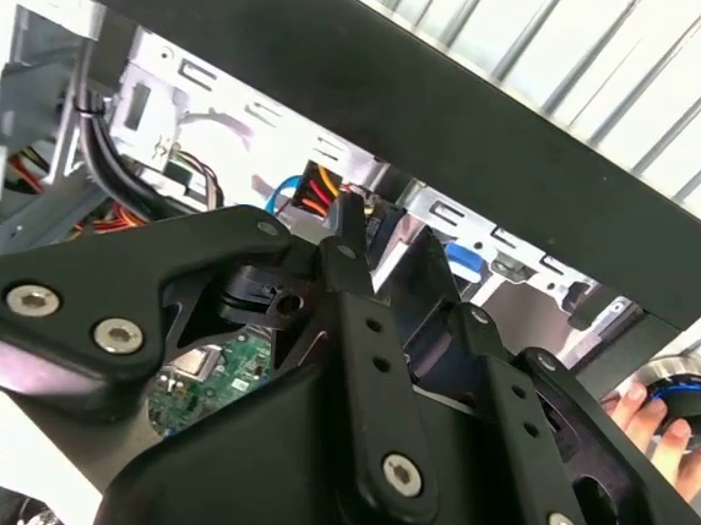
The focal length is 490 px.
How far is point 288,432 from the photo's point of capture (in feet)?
0.23

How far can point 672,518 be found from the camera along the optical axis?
84 mm

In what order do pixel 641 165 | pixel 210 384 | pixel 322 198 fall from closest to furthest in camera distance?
pixel 322 198 → pixel 641 165 → pixel 210 384

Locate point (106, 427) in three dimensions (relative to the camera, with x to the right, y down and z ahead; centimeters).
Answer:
(-3.4, 2.3, 6.7)

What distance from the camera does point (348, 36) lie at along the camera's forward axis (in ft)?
0.44

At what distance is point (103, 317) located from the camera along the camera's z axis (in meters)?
0.07

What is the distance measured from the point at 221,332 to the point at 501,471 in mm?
63

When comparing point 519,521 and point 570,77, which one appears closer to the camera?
point 519,521

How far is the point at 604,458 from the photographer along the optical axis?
96mm

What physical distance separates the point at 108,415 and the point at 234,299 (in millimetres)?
43

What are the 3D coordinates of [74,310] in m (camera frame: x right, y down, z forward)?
(-0.039, 0.007, 0.068)

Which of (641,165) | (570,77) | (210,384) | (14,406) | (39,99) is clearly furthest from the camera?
(210,384)

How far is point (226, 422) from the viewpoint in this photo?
0.07 m

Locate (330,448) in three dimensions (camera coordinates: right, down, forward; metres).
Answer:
(-0.003, 0.027, 0.071)

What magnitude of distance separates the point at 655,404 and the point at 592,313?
0.911 feet

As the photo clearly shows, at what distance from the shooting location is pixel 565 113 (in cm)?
31.2

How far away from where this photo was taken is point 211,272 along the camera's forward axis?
9.8cm

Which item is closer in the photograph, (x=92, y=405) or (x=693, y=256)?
(x=92, y=405)

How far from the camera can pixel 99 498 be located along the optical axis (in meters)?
0.06

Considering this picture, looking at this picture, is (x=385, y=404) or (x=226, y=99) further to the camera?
(x=226, y=99)

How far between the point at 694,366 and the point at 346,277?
417mm

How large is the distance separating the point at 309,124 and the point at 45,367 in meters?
0.11
